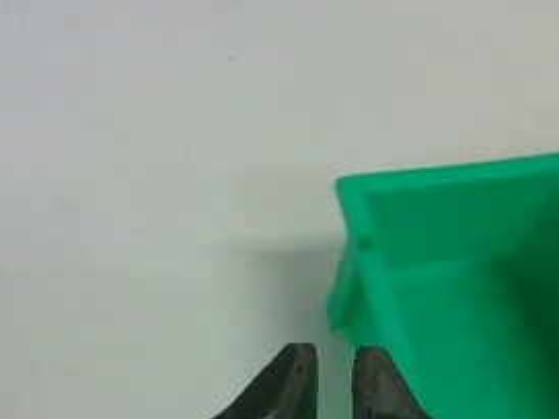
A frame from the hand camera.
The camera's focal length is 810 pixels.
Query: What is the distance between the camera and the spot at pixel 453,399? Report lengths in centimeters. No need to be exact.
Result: Estimated at 37 centimeters.
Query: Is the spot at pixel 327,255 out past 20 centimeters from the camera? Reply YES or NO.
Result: YES.
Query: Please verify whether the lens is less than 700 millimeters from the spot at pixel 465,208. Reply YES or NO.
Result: YES.
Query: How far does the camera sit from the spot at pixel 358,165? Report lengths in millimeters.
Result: Looks like 453 millimeters.
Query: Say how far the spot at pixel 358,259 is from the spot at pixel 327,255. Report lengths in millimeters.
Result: roughly 94 millimeters
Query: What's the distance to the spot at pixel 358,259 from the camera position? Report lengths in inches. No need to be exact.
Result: Looks like 13 inches.
